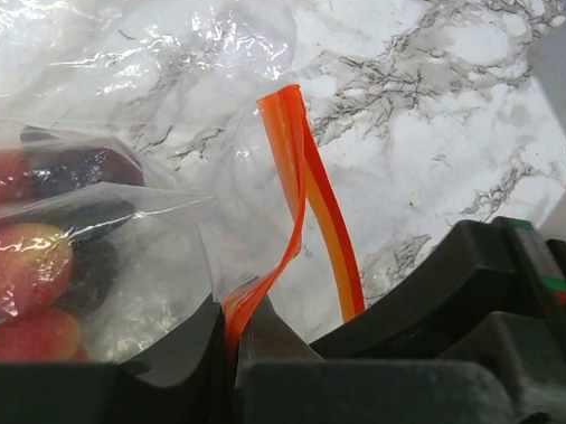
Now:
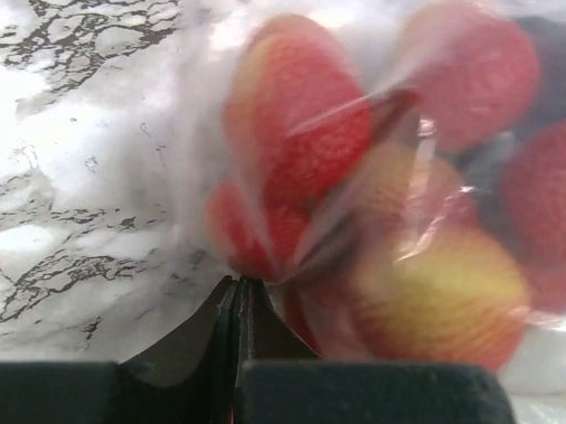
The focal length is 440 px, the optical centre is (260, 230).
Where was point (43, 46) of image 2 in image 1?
out of view
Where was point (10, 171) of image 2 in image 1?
out of view
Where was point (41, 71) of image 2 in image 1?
out of view
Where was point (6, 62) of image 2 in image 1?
out of view
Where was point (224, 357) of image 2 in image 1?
on the gripper
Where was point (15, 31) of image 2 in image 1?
out of view
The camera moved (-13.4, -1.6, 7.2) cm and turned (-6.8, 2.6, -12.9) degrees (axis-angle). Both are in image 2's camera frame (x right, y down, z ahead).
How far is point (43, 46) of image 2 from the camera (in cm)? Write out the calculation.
In image 1: out of view, so can't triangulate
Estimated depth ~ 12.9 cm
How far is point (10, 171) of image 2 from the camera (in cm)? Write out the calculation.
In image 1: out of view, so can't triangulate
Estimated depth ~ 12.8 cm
